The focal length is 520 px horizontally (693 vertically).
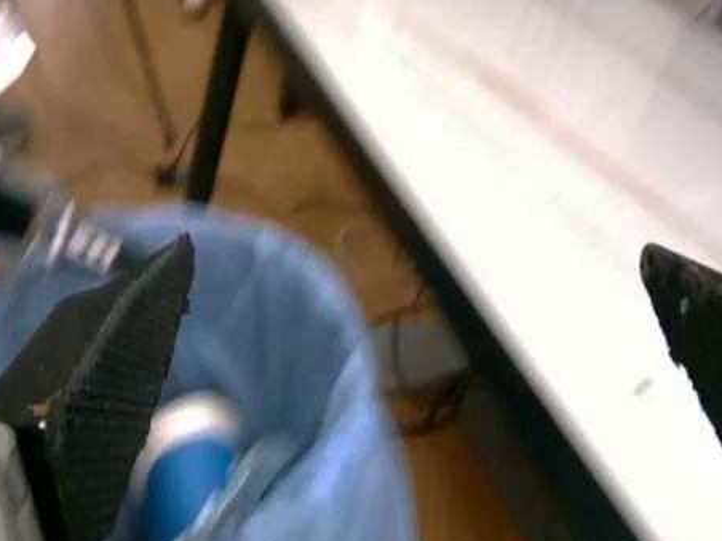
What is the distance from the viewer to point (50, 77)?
137.8 cm

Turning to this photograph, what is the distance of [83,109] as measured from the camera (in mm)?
1344

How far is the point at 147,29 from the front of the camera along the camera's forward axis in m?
1.642

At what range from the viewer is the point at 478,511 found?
1041mm

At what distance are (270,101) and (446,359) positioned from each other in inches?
31.84

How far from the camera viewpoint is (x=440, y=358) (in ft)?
4.005

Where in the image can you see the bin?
(285, 339)

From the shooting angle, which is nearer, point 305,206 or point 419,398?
point 419,398

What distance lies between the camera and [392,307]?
1.260 metres

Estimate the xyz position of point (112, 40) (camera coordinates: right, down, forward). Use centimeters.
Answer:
(-75.8, -52.7, 154.1)

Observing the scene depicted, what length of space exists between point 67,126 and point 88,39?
0.338 m

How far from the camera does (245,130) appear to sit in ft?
4.801

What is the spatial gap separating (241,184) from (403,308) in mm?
485

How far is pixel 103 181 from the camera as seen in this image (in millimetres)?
1227

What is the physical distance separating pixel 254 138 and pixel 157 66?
37.2cm

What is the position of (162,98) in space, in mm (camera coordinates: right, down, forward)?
(-568, -371, 1453)
